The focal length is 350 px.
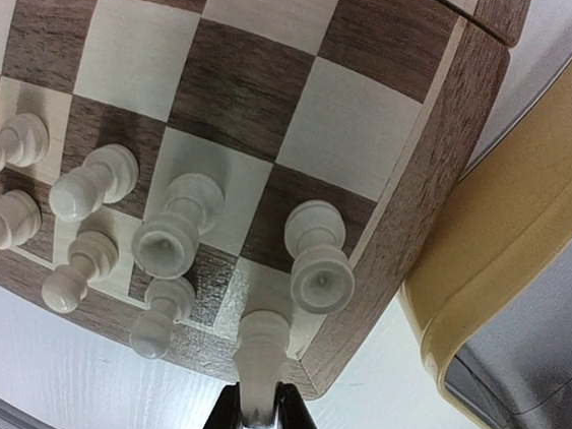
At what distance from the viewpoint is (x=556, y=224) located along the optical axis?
2.76 inches

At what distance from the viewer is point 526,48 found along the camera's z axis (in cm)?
10.0

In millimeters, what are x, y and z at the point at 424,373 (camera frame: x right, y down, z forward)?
(71, 80, 156)

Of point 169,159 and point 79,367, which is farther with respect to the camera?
point 79,367

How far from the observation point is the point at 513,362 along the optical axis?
15.7 centimetres

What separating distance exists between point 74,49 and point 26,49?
18 millimetres

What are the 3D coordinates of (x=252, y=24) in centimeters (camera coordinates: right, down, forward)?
(-0.8, -4.7, 7.8)

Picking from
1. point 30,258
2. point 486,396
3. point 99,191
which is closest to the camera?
point 99,191

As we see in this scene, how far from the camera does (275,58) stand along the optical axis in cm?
8.1

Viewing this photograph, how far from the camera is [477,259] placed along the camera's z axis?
0.09 meters

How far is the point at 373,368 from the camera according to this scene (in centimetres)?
15.3

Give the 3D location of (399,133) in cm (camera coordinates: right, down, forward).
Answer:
(3.0, -2.1, 8.8)

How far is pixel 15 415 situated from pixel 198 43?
290mm

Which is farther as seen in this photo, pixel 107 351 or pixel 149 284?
pixel 107 351

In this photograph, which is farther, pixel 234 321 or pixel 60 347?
pixel 60 347

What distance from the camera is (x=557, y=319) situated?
0.15 meters

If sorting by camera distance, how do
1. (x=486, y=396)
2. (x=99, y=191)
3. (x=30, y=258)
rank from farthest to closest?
(x=486, y=396) → (x=30, y=258) → (x=99, y=191)

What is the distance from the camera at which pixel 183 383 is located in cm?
15.6

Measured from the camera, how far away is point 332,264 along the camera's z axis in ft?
0.23

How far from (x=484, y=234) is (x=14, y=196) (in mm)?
145

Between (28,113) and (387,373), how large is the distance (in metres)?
0.18

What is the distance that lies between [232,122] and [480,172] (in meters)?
0.09

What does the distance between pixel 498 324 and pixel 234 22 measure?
0.557ft
